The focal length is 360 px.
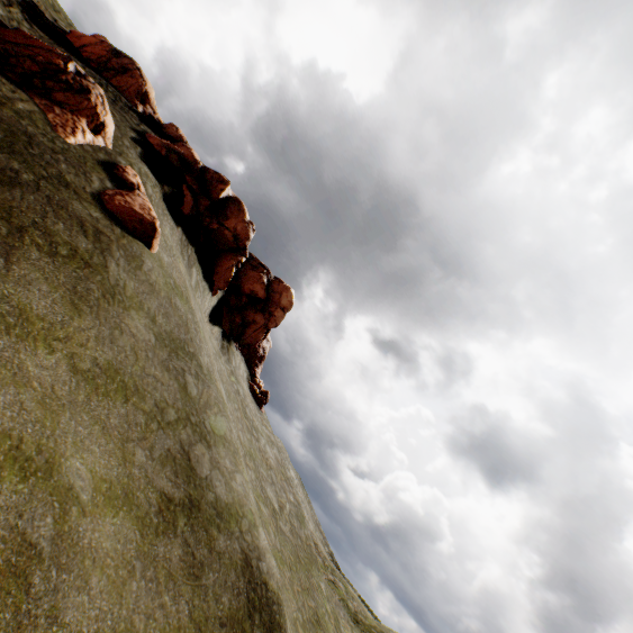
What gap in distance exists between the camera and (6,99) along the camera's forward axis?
528 inches

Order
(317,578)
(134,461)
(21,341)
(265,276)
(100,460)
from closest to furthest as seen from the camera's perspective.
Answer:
(21,341) < (100,460) < (134,461) < (317,578) < (265,276)

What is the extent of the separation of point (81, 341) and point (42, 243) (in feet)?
10.2

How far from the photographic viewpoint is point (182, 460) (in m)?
13.4

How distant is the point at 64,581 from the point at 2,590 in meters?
1.28

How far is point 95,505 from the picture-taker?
9.01m

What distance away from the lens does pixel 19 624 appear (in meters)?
6.44

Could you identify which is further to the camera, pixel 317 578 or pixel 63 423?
pixel 317 578

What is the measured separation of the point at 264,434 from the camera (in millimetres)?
31245

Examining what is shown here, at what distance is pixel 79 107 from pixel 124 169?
324 centimetres

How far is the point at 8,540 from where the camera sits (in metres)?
6.74

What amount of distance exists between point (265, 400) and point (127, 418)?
2445cm

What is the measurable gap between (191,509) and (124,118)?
76.2ft

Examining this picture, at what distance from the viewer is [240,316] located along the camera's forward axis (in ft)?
111

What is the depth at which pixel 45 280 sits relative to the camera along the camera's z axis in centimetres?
1022

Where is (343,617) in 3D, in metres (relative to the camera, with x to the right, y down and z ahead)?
(2.47, 27.94, 34.81)

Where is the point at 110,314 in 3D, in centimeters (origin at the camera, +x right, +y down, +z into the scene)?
(-693, -11, 1237)

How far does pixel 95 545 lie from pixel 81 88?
1896 centimetres

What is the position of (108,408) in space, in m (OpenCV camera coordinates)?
(-6.12, 2.67, 10.95)

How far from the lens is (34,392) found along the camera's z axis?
27.9 feet

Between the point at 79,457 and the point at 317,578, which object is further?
the point at 317,578

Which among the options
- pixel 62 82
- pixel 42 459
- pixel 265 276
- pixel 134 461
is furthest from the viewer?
pixel 265 276

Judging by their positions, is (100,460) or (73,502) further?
(100,460)
